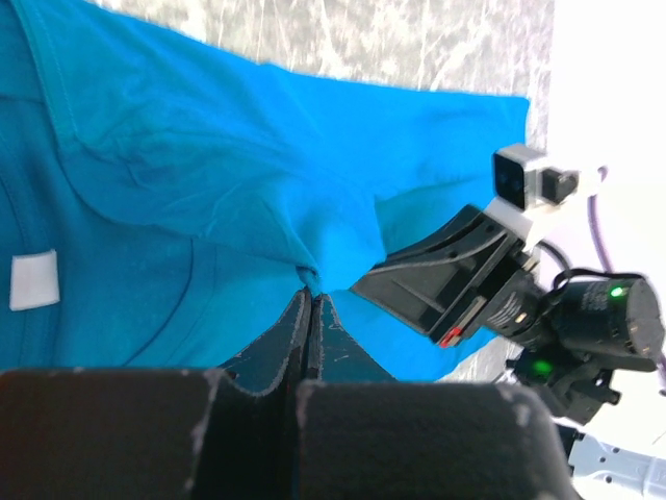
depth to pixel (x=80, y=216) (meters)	0.215
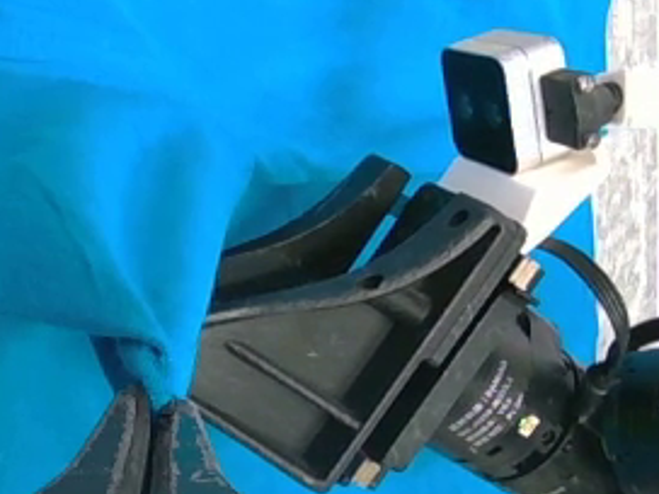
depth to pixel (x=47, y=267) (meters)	0.197
